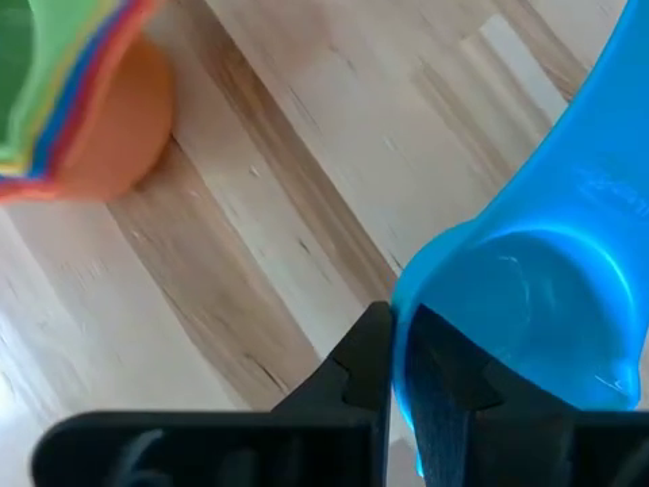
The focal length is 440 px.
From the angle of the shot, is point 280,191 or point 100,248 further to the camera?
point 100,248

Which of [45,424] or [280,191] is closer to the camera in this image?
[280,191]

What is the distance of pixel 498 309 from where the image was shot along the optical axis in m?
0.128

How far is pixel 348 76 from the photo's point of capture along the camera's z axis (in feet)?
0.570

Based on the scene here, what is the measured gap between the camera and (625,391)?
0.126 m

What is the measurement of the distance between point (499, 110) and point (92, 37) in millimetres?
135

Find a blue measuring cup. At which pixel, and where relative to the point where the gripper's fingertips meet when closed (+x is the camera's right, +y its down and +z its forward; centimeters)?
(560, 271), offset (5.3, -1.2, 1.9)

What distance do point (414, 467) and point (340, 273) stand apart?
0.271 ft

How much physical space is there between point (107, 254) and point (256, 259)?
7.0cm

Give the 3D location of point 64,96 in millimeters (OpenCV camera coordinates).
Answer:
(-75, -43, 133)

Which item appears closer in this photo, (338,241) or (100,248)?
(338,241)

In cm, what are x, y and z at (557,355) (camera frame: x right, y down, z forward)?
(7.2, 3.4, 12.8)

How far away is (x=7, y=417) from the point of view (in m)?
0.216

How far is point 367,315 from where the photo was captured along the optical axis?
0.095 m

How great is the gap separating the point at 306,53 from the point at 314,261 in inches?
3.31

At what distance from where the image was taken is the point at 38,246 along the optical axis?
21.0cm

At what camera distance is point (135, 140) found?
16.7cm

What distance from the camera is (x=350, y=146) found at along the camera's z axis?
6.85 inches
